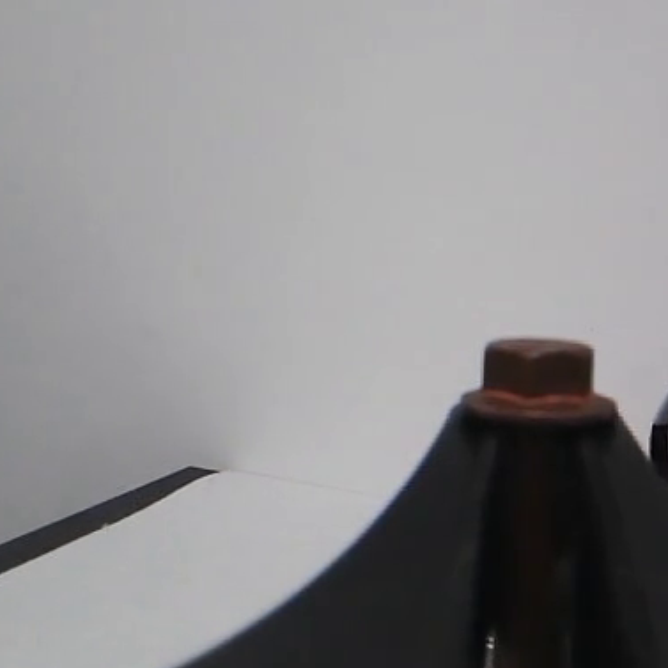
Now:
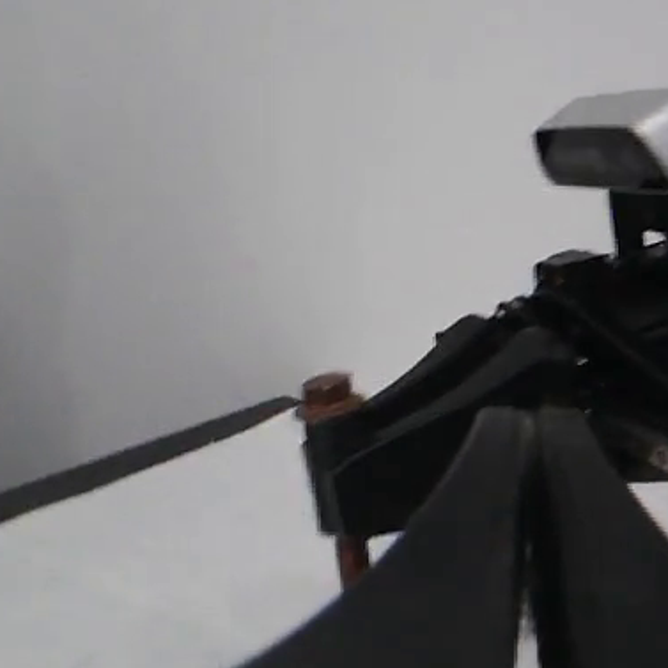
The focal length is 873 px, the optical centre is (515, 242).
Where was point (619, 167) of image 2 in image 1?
moved
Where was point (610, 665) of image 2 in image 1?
on the gripper
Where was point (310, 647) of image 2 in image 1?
on the gripper
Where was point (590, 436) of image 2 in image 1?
on the gripper
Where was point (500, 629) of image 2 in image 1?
on the gripper
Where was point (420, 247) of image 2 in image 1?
[315, 319]
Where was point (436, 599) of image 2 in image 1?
on the gripper
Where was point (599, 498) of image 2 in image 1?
on the gripper
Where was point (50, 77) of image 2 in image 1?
out of view
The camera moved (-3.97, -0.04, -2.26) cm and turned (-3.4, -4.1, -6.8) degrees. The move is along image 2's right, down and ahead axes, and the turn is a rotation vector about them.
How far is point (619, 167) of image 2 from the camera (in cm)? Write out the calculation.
In image 1: it moved, so can't triangulate
Depth ≈ 26.6 cm
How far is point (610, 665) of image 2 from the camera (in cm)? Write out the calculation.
In image 1: it moves with the camera, so can't triangulate
Depth ≈ 6.3 cm
